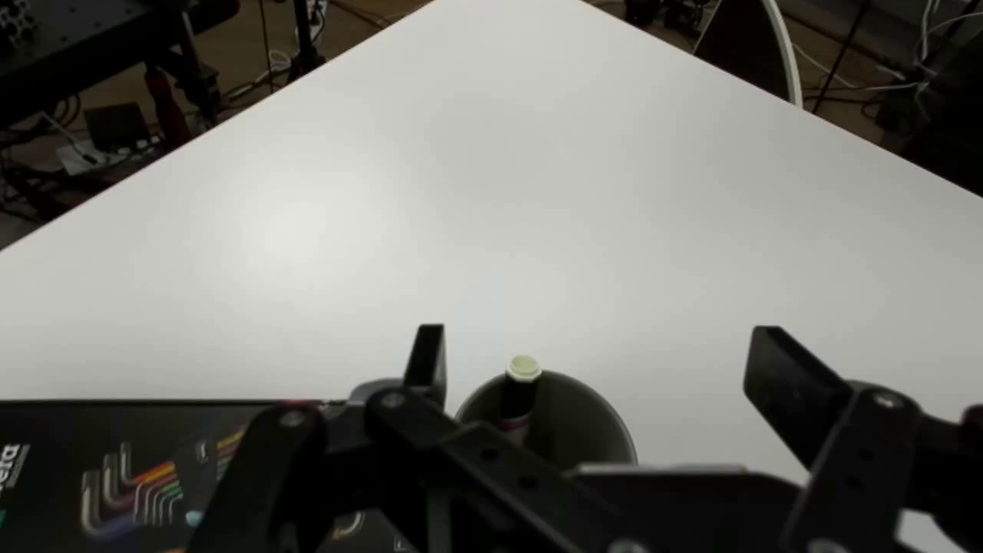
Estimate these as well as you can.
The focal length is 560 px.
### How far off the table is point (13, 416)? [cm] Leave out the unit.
3.2

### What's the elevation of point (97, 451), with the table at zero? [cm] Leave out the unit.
3.2

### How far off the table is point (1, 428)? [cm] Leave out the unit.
3.2

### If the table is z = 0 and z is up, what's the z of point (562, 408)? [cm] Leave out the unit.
11.0

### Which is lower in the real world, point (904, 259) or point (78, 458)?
point (904, 259)

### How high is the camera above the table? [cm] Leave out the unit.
35.7

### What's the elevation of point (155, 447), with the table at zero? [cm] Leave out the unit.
3.3

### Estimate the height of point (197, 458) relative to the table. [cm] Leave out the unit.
3.2

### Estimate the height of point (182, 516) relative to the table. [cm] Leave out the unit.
3.2

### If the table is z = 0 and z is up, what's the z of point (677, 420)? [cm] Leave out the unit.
0.0

